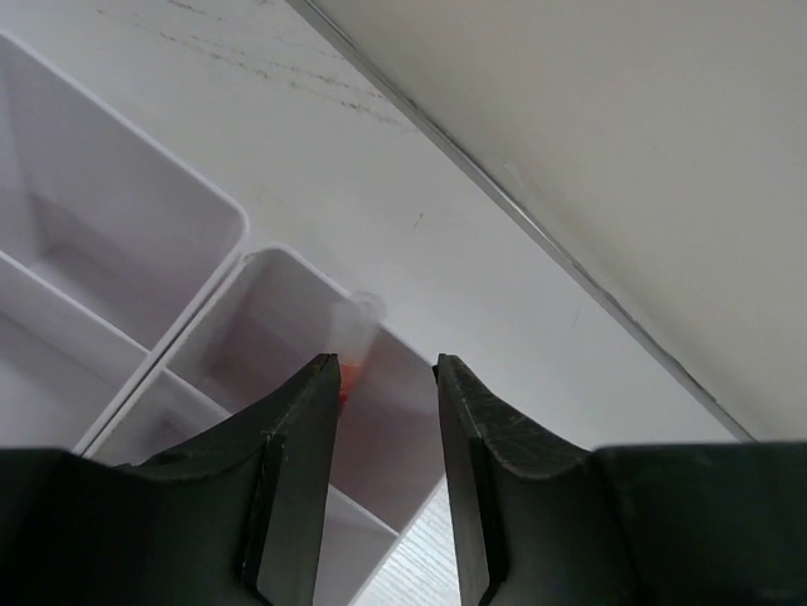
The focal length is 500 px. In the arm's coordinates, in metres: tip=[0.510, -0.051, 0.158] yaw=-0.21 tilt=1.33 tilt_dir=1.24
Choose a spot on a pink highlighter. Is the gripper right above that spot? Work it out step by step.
Pink highlighter: at (357, 316)
Spot straight below the gripper: (283, 434)
Offset right in the picture ≈ -0.006 m, after correcting for the viewing angle (in raw pixels, the point is right of the landing spot)
Offset up in the picture ≈ 0.019 m
Picture right, in the arm's axes = (cos(yaw), sin(yaw)) = (cos(-0.21), sin(-0.21)) = (0.978, -0.208)
Picture up, in the arm's axes = (-sin(yaw), cos(yaw)) = (0.208, 0.978)
Move = offset right × picture right + offset up × picture up = -0.006 × (0.978, -0.208) + 0.019 × (0.208, 0.978) = (-0.002, 0.020) m
Target = tip + move = (0.510, -0.051) + (-0.002, 0.020) = (0.508, -0.031) m
Distance to move = √((-0.002)² + 0.020²) = 0.02010 m
Lined up (within 0.02 m)? 0.02010 ≥ 0.02, so no
